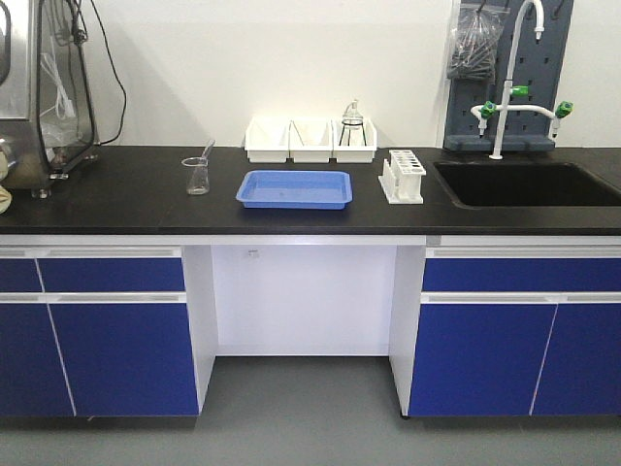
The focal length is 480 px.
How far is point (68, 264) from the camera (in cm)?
134.3
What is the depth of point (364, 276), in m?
1.740
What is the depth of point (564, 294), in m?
1.362
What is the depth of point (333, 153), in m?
1.721
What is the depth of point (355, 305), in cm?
178.7
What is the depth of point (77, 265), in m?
1.348
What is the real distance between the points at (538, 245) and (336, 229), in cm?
56.3
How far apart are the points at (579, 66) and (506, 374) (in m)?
1.161
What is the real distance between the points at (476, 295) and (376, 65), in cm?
93.3
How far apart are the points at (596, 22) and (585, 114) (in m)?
0.327
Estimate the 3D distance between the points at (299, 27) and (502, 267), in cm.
110.3
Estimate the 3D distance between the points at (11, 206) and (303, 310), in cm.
100.3
